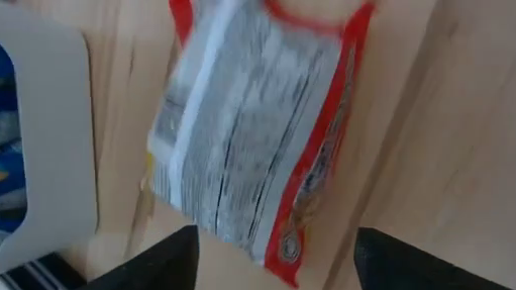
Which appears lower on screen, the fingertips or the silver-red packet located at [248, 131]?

In the photo, the fingertips appear lower than the silver-red packet located at [248, 131].

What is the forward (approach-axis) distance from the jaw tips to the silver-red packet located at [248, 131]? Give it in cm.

Estimated 4.1 cm.

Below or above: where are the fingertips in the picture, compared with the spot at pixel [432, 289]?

In the picture, the fingertips are above the spot at pixel [432, 289].

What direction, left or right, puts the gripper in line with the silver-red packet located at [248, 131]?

Easy: left.

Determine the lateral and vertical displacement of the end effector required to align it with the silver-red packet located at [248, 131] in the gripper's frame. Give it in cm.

It's 1.1 cm left and 2.9 cm up.

